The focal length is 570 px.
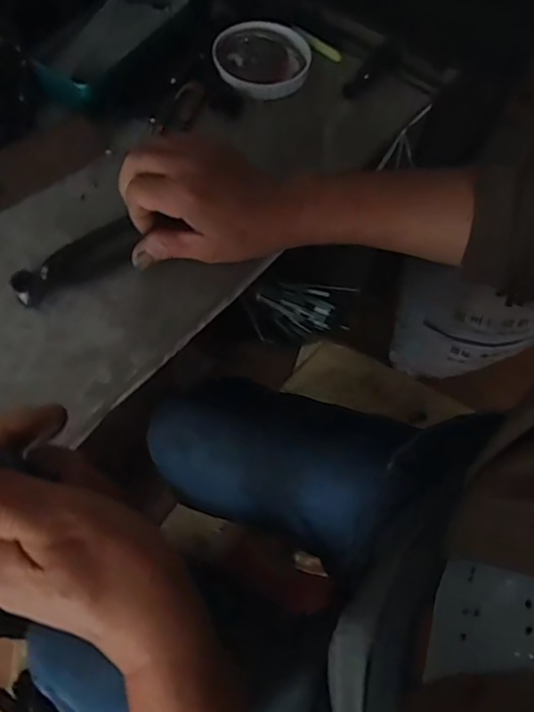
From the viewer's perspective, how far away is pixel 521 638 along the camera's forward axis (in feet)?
0.759

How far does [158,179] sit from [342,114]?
0.257m

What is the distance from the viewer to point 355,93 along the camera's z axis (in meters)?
0.521

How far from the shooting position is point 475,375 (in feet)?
4.077

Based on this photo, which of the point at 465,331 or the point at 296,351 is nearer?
the point at 465,331

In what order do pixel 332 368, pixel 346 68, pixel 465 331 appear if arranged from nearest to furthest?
pixel 346 68 < pixel 465 331 < pixel 332 368

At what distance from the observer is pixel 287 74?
53.5cm

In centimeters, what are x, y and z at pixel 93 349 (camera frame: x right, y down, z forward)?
(-11.9, -0.5, 38.9)

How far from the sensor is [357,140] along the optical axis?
588 mm

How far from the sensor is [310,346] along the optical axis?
4.145 feet

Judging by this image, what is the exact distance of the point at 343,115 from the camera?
567mm

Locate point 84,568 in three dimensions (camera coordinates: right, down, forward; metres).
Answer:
(-0.067, 0.078, 0.207)

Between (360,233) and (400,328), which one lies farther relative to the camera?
(400,328)

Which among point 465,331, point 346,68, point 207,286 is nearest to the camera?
point 207,286

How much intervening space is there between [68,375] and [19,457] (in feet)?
0.535

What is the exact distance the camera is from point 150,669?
21.7 centimetres

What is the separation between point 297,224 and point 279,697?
0.368 m

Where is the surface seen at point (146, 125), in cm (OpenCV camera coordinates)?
(-10.6, -20.3, 49.6)

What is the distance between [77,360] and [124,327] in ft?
0.130

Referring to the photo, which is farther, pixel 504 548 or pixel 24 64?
pixel 24 64

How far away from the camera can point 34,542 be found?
20.6 cm

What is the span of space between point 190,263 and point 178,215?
0.042 metres

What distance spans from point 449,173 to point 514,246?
0.067 metres
